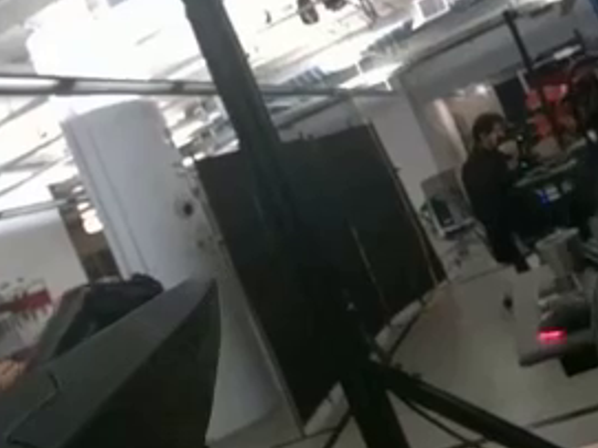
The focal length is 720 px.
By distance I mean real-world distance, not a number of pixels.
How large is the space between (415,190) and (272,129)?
14.252ft

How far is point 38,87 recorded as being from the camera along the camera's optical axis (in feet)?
12.911

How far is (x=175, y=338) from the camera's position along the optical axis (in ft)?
0.299

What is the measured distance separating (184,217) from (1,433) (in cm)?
486.9

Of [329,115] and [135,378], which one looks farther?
[329,115]

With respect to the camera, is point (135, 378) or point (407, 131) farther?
point (407, 131)

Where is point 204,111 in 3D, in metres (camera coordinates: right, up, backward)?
(-0.686, 0.829, -5.250)

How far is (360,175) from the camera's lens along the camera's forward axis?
5073mm

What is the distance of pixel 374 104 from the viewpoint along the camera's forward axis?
16.606ft

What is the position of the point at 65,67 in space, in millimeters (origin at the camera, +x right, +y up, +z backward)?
(-1364, 923, -4224)

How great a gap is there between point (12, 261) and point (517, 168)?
3.536 metres

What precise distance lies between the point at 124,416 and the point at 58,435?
13 mm

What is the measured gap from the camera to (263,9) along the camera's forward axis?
16.553 feet

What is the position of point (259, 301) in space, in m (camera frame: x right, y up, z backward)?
(-0.234, -0.462, -4.430)

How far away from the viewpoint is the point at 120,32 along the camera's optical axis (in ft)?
13.818

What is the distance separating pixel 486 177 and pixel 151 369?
4503 mm

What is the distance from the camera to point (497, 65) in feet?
15.759

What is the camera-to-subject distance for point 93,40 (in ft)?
13.674

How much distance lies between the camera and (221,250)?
497.9cm

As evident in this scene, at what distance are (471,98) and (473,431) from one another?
4.377m

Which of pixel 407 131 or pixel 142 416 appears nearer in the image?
pixel 142 416
